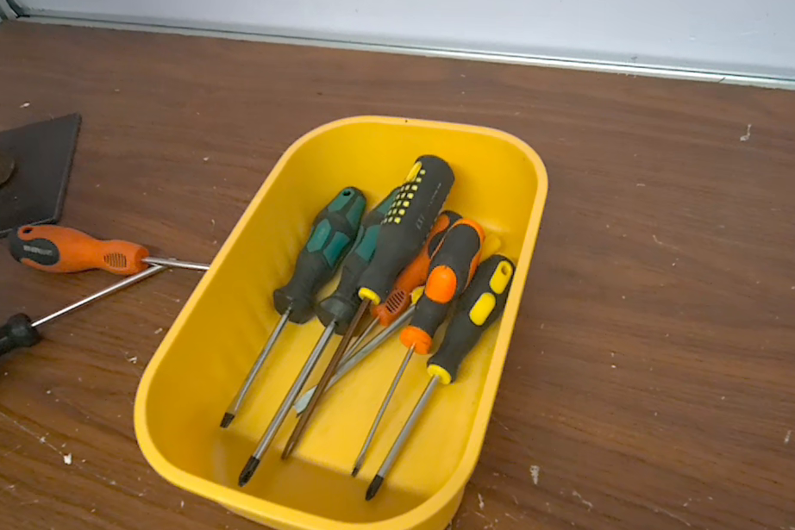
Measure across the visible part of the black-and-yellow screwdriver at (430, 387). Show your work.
True span ~ 15.6 cm
Edge pixels: (365, 497), (508, 259)
Span in the image = sqrt((508 - 365)**2 + (497 - 259)**2) = 278 px
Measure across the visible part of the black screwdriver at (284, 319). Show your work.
True span ~ 16.8 cm
Edge pixels: (228, 426), (355, 188)
Span in the image = sqrt((355 - 228)**2 + (426 - 188)**2) = 270 px
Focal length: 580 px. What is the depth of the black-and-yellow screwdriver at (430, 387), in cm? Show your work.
Distance = focal length * true span / span in the image = 580 * 15.6 / 278 = 32.5 cm
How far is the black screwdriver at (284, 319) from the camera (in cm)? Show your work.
Distance = focal length * true span / span in the image = 580 * 16.8 / 270 = 36.1 cm
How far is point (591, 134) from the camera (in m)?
0.460
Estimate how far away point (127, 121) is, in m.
0.569
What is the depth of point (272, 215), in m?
0.368
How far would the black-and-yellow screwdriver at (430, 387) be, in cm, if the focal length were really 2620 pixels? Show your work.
Distance = focal length * true span / span in the image = 2620 * 15.6 / 278 = 147.0 cm
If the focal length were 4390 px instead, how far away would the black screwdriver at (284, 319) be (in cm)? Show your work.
Distance = focal length * true span / span in the image = 4390 * 16.8 / 270 = 273.2 cm
